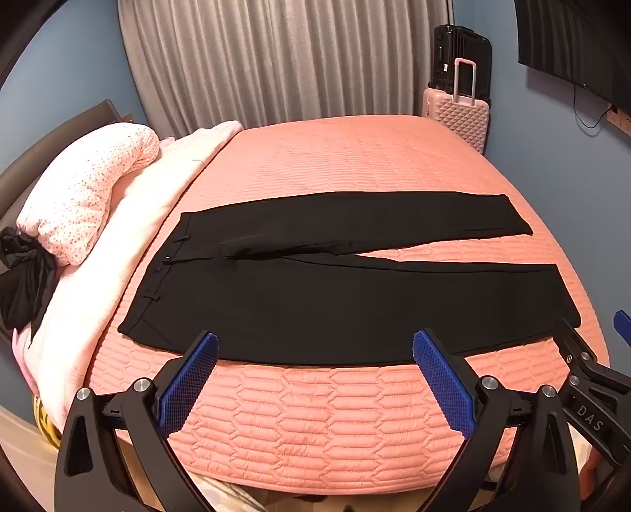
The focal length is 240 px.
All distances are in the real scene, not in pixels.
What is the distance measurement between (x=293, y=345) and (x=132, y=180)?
103.5 centimetres

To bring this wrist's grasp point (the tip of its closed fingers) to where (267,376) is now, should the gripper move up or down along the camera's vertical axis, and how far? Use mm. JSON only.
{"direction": "down", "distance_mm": 133}

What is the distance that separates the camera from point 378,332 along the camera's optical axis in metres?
0.358

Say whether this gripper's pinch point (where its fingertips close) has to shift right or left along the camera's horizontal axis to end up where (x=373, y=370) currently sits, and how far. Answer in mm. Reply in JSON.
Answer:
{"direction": "right", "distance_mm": 80}

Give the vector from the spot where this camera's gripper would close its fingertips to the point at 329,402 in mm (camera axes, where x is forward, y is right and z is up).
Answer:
(168, 15, -158)

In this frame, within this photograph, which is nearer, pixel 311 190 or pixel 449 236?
pixel 449 236

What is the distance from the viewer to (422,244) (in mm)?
478

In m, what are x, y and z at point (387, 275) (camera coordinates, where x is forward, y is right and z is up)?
(0.429, 0.123, -0.022)

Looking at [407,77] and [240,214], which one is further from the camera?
[407,77]

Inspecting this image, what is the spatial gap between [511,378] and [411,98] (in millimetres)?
1819

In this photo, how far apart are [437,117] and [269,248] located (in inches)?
56.42

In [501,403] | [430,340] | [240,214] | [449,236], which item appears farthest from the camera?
[240,214]

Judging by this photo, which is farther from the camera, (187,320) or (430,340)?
(187,320)

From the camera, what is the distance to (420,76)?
125.7 centimetres

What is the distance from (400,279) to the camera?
1.377 ft

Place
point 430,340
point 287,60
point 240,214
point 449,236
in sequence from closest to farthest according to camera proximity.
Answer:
point 430,340, point 449,236, point 240,214, point 287,60

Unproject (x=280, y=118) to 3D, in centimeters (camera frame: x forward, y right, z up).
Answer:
(158.2, -28.4, 108.7)

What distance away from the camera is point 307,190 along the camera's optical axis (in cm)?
66.0

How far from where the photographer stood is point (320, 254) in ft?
1.590

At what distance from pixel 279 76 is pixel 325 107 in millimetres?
421

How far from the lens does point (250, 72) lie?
130.2 cm

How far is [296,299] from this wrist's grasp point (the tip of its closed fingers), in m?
0.289

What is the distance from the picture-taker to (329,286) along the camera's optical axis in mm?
427

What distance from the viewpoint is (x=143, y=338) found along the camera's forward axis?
14.33 inches

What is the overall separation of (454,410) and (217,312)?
40.6 centimetres

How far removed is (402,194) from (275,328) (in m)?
0.466

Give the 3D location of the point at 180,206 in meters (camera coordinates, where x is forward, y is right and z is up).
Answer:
(0.702, -0.462, 0.192)
